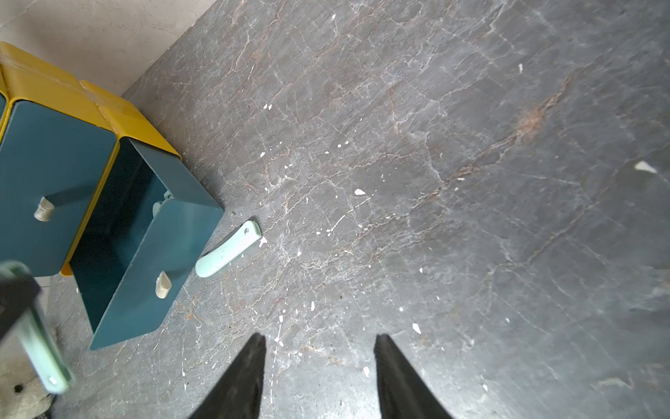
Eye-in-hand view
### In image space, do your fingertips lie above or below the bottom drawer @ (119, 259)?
In the photo, the fingertips are below the bottom drawer @ (119, 259).

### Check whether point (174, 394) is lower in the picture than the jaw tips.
Yes.

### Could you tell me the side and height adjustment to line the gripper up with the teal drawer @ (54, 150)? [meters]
0.261 m to the left and 0.035 m up to line up with the teal drawer @ (54, 150).

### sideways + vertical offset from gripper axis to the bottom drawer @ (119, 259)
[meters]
The in-plane displacement from the gripper axis to the bottom drawer @ (119, 259) amounts to 0.305 m to the left and 0.131 m down.

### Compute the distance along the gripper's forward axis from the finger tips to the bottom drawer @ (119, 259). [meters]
Estimated 0.218 m.

